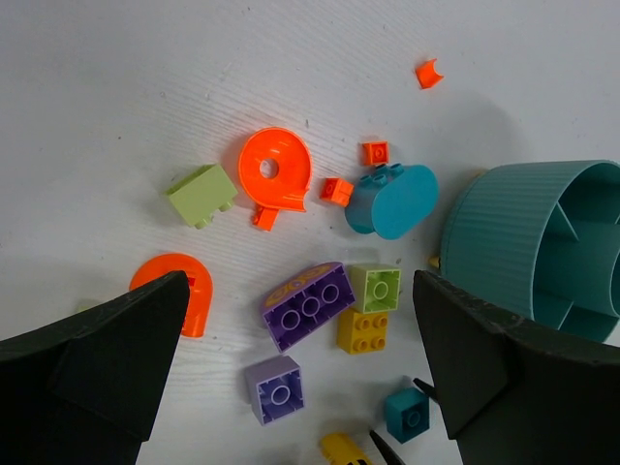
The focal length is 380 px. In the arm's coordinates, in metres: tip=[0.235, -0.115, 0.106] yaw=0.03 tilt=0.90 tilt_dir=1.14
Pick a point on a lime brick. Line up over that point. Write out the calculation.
Lime brick: at (201, 194)
Where the gripper would land: (226, 248)
Error right in the picture ≈ -0.021 m
Error up in the picture ≈ 0.034 m
Picture right, in the arm's axes = (cos(yaw), sin(yaw)) = (cos(0.03), sin(0.03)) = (1.000, 0.030)
Picture up, in the arm's axes = (-sin(yaw), cos(yaw)) = (-0.030, 1.000)
Move = error right · picture right + error up · picture up = -0.021 · (1.000, 0.030) + 0.034 · (-0.030, 1.000) = (-0.022, 0.033) m
Target = tip + move = (0.235, -0.115) + (-0.022, 0.033) = (0.213, -0.082) m
Distance to move = √((-0.022)² + 0.033²) = 0.040 m
Lined up to begin with (within 0.02 m)? 0.040 ≥ 0.02, so no
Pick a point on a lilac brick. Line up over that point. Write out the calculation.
Lilac brick: at (273, 389)
Where the gripper would land: (226, 248)
Error right in the picture ≈ 0.021 m
Error up in the picture ≈ -0.091 m
Picture right, in the arm's axes = (cos(yaw), sin(yaw)) = (cos(0.03), sin(0.03)) = (1.000, 0.030)
Picture up, in the arm's axes = (-sin(yaw), cos(yaw)) = (-0.030, 1.000)
Move = error right · picture right + error up · picture up = 0.021 · (1.000, 0.030) + (-0.091) · (-0.030, 1.000) = (0.024, -0.090) m
Target = tip + move = (0.235, -0.115) + (0.024, -0.090) = (0.259, -0.205) m
Distance to move = √(0.024² + (-0.090)²) = 0.093 m
Lined up to begin with (within 0.02 m)? 0.093 ≥ 0.02, so no
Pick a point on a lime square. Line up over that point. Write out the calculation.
Lime square: at (374, 288)
Where the gripper would land: (226, 248)
Error right in the picture ≈ 0.099 m
Error up in the picture ≈ -0.033 m
Picture right, in the arm's axes = (cos(yaw), sin(yaw)) = (cos(0.03), sin(0.03)) = (1.000, 0.030)
Picture up, in the arm's axes = (-sin(yaw), cos(yaw)) = (-0.030, 1.000)
Move = error right · picture right + error up · picture up = 0.099 · (1.000, 0.030) + (-0.033) · (-0.030, 1.000) = (0.100, -0.030) m
Target = tip + move = (0.235, -0.115) + (0.100, -0.030) = (0.335, -0.145) m
Distance to move = √(0.100² + (-0.030)²) = 0.104 m
Lined up to begin with (within 0.02 m)? 0.104 ≥ 0.02, so no
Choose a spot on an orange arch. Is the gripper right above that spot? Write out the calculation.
Orange arch: at (201, 298)
Where the gripper would land: (226, 248)
Error right in the picture ≈ -0.019 m
Error up in the picture ≈ -0.027 m
Picture right, in the arm's axes = (cos(yaw), sin(yaw)) = (cos(0.03), sin(0.03)) = (1.000, 0.030)
Picture up, in the arm's axes = (-sin(yaw), cos(yaw)) = (-0.030, 1.000)
Move = error right · picture right + error up · picture up = -0.019 · (1.000, 0.030) + (-0.027) · (-0.030, 1.000) = (-0.018, -0.028) m
Target = tip + move = (0.235, -0.115) + (-0.018, -0.028) = (0.217, -0.143) m
Distance to move = √((-0.018)² + (-0.028)²) = 0.033 m
Lined up (within 0.02 m)? 0.033 ≥ 0.02, so no
